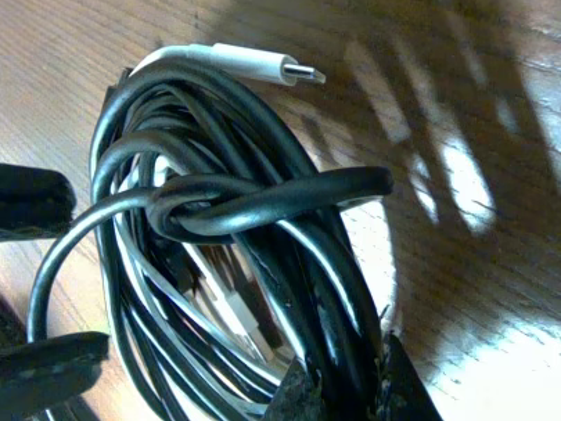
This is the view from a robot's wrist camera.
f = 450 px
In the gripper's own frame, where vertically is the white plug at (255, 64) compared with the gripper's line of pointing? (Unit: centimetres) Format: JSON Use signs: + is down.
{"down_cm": -5.9}
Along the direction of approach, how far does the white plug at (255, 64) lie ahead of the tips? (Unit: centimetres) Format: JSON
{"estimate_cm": 3.9}
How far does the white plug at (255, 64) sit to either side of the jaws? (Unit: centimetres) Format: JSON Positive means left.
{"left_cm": 2.0}
